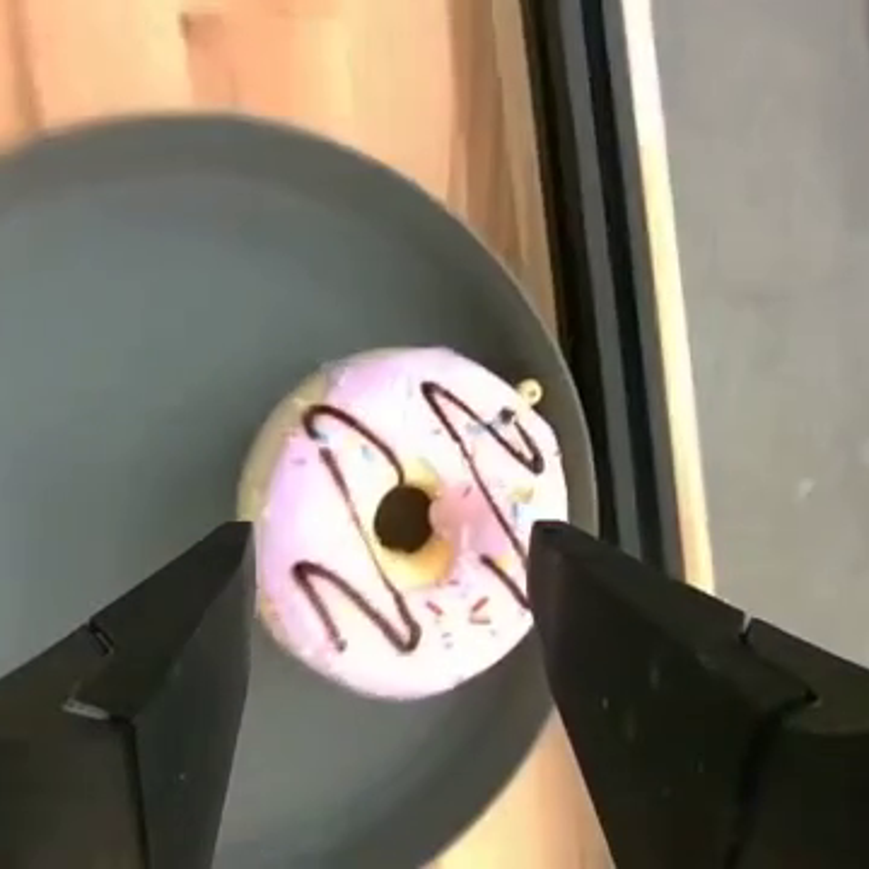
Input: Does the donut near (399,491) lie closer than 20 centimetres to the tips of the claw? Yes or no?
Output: yes
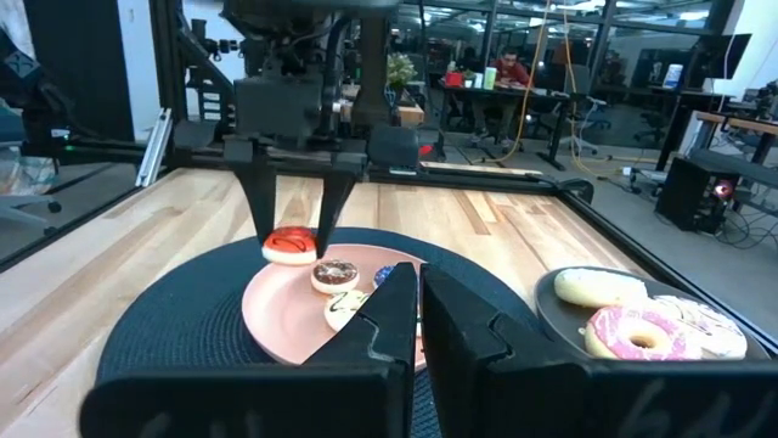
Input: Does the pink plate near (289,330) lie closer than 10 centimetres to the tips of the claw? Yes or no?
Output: no
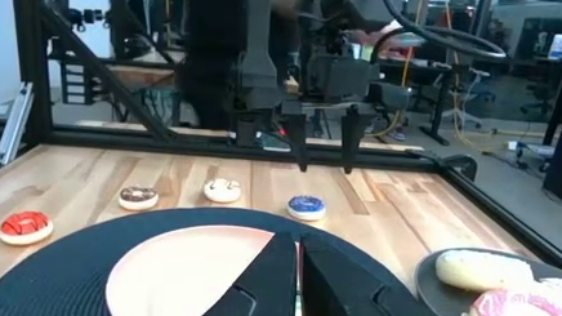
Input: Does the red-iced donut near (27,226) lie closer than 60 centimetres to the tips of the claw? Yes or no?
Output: yes
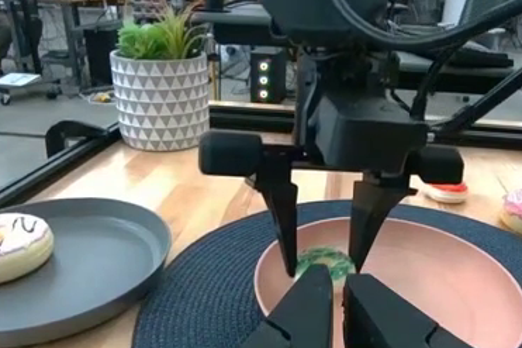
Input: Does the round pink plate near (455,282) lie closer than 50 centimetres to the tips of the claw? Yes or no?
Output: yes
